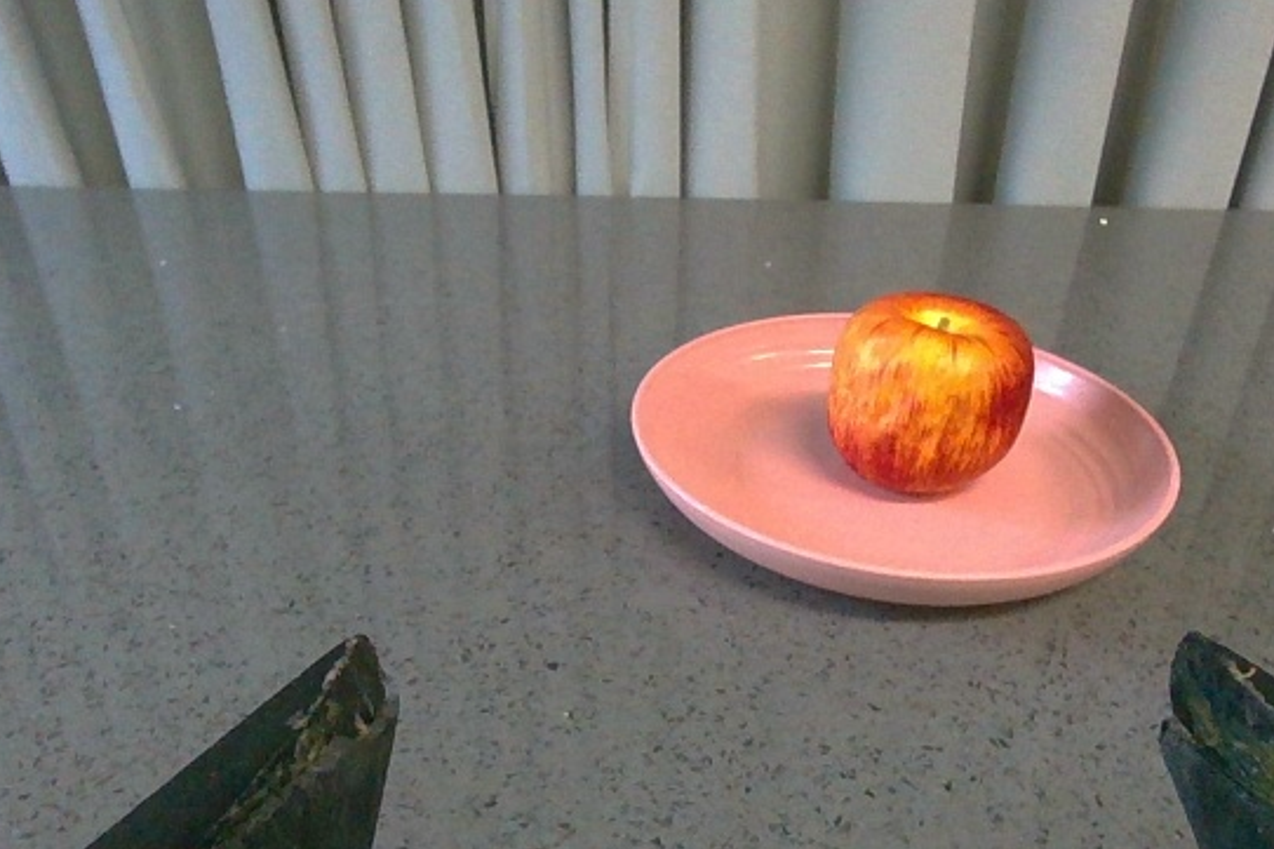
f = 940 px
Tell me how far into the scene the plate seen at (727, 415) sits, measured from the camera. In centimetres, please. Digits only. 38.2
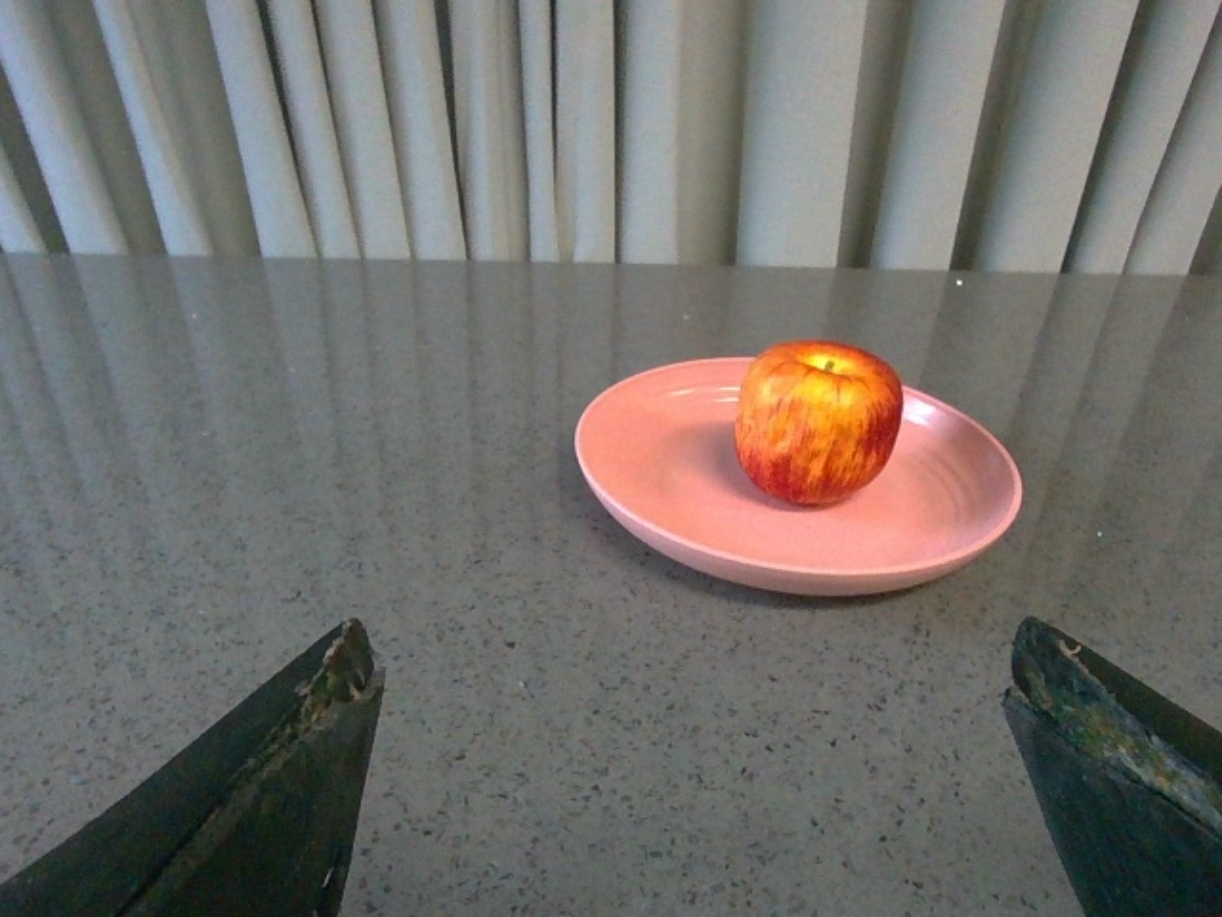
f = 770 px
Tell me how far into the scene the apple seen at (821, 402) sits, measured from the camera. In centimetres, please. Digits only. 29.9
